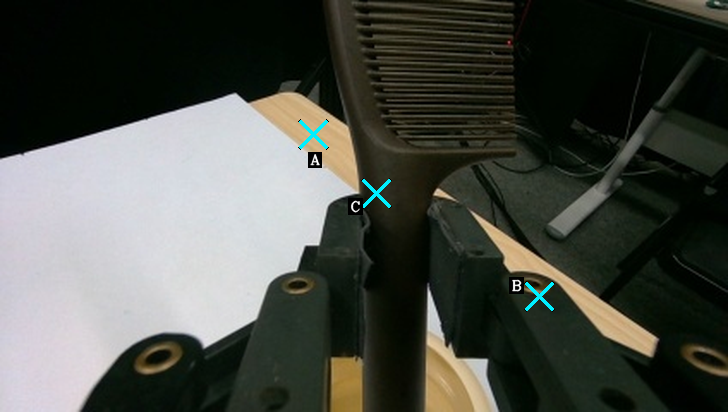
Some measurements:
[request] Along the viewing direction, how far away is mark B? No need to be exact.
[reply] 3 inches
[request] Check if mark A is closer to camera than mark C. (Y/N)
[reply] N
